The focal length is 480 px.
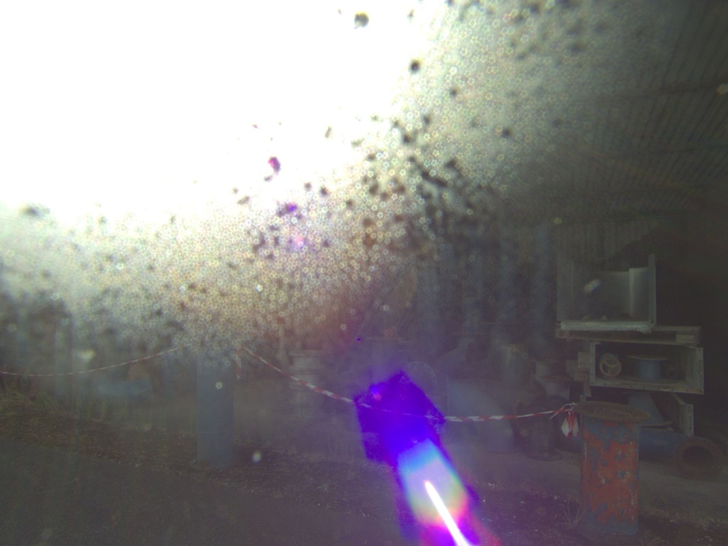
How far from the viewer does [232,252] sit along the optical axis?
22219 millimetres

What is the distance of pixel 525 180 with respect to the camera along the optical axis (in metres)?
13.8

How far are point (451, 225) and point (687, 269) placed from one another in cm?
1144

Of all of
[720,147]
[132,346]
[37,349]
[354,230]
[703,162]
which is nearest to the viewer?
[132,346]

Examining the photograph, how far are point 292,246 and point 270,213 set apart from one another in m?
3.02

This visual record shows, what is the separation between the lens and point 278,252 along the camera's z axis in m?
21.4

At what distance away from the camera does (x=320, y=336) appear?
11.1 metres

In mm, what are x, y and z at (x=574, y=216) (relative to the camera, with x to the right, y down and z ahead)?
(7118, -1833, 17058)

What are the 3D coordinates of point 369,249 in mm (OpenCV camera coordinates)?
(180, -934, 19839)

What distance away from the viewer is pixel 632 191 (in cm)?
1398

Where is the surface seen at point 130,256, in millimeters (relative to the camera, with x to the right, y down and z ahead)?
(-3440, -243, 6863)

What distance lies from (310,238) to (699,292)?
15.9m

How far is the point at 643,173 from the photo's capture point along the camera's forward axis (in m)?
13.0

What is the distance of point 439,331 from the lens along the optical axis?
692 cm

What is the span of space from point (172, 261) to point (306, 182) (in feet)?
15.7

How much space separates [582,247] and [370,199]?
7424 mm

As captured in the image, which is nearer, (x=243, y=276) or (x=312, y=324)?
(x=312, y=324)

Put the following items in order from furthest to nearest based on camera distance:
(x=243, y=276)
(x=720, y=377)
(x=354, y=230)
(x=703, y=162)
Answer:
(x=354, y=230)
(x=243, y=276)
(x=703, y=162)
(x=720, y=377)

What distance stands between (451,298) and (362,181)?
6.91m

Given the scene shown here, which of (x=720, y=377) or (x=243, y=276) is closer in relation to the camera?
(x=720, y=377)

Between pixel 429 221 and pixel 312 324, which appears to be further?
pixel 429 221

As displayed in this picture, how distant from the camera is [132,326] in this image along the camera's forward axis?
7.33m

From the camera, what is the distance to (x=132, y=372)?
738cm
